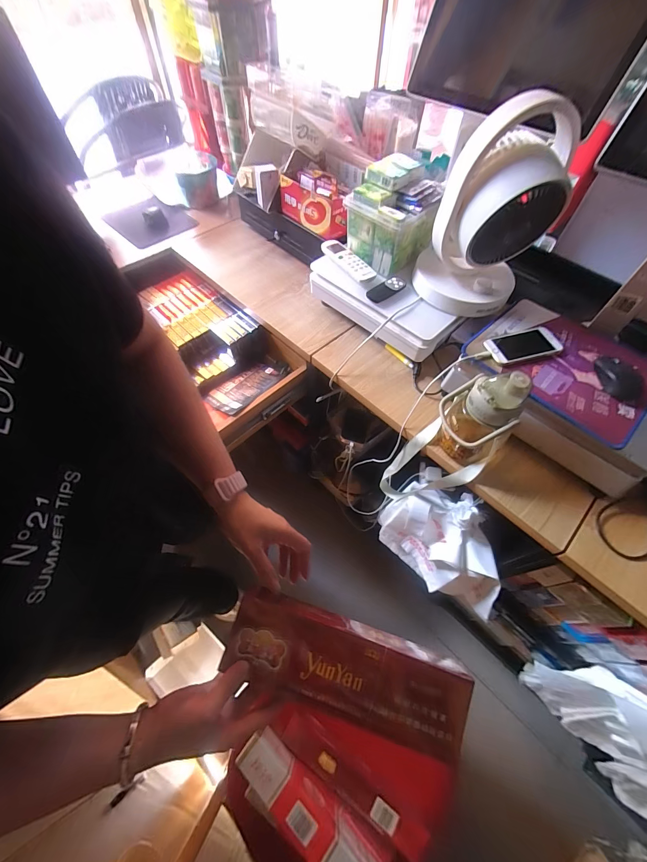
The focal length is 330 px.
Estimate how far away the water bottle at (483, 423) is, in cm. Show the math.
Opposite edges: (521, 371), (448, 456)
Actual size parallel to the image plane ≈ 19.0 cm
Apparent size = √((521 - 448)² + (456 - 371)²) = 112 px
Distance from the camera = focal length · actual size / apparent size = 330 · 19.0 / 112 = 56.0 cm
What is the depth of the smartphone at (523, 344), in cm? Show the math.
Opposite edges: (490, 356), (557, 339)
Actual size parallel to the image plane ≈ 13.3 cm
Apparent size = √((557 - 490)² + (356 - 339)²) = 69 px
Distance from the camera = focal length · actual size / apparent size = 330 · 13.3 / 69 = 63.6 cm
